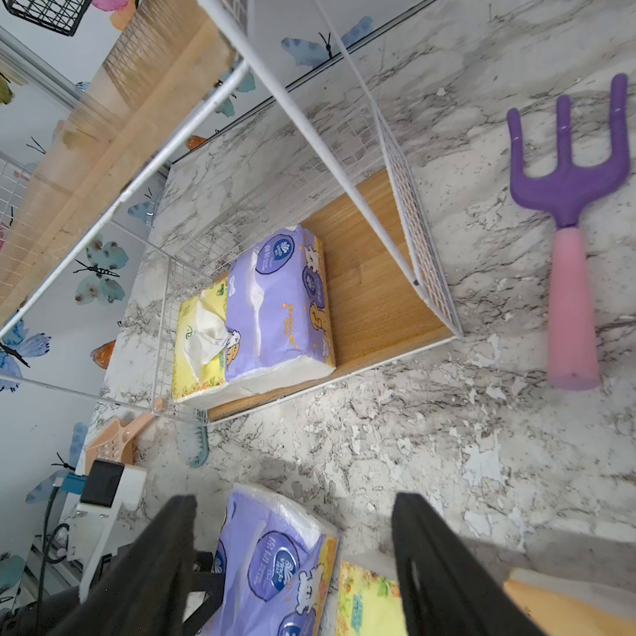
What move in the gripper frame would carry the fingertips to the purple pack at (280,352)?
6 millimetres left / 73 millimetres down / 195 millimetres forward
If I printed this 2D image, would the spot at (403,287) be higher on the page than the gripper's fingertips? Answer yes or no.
yes
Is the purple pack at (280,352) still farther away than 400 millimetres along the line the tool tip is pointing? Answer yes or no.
no
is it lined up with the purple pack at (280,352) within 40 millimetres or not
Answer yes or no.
no
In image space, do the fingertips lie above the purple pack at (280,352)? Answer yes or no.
no
